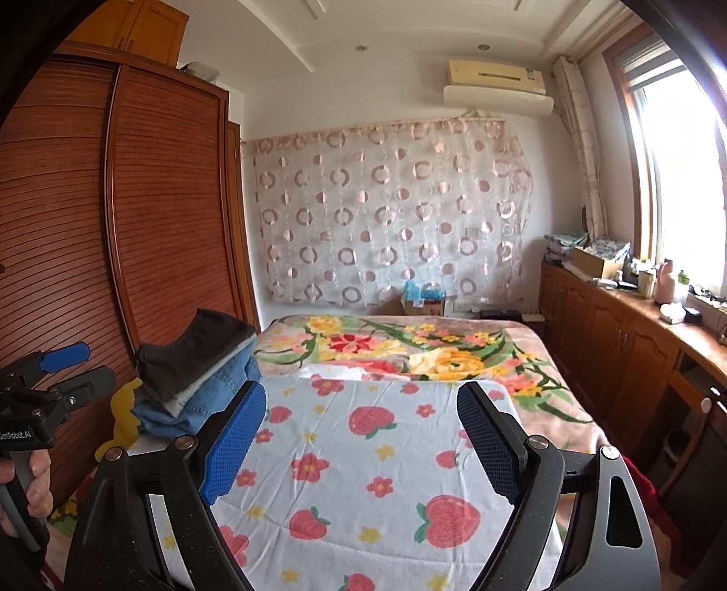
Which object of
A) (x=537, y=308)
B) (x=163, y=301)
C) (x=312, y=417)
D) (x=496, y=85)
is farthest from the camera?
(x=537, y=308)

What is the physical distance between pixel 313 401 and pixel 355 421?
0.094 m

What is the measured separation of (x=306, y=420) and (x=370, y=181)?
183.6 cm

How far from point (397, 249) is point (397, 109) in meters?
1.084

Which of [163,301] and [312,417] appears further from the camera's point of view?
[163,301]

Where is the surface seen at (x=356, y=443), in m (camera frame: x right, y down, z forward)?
(-0.008, 0.193, 0.390)

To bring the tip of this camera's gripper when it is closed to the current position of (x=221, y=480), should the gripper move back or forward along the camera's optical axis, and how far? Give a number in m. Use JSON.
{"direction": "back", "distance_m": 0.058}

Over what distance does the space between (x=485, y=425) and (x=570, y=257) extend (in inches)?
78.61

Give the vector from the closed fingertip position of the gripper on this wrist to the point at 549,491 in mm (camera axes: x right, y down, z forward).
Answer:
(48, 11, -78)

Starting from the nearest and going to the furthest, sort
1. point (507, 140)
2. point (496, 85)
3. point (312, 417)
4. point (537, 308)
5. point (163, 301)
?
point (312, 417)
point (163, 301)
point (496, 85)
point (507, 140)
point (537, 308)

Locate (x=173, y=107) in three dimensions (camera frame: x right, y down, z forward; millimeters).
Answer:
(-762, -832, 733)

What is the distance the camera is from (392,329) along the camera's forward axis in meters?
1.423

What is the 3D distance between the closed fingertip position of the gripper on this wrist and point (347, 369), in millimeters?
828

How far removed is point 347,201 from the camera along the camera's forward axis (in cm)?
197.1

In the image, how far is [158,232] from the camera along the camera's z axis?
819 mm

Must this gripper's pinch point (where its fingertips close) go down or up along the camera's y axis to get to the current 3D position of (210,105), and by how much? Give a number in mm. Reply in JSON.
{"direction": "up", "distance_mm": 1021}

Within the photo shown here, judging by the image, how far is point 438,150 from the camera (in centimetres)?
173.1

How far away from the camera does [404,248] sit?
2042 mm

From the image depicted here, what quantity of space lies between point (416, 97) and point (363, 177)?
29.97 inches

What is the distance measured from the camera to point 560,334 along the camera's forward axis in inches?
62.92

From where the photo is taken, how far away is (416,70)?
5.032 ft

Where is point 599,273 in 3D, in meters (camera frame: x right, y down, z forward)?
(1.348, -0.218, 1.190)

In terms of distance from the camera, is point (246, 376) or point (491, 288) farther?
point (491, 288)

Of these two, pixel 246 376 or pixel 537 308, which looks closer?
pixel 246 376

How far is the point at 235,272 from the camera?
4.379ft

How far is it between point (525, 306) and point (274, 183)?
85.91 inches

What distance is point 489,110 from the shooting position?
1.540m
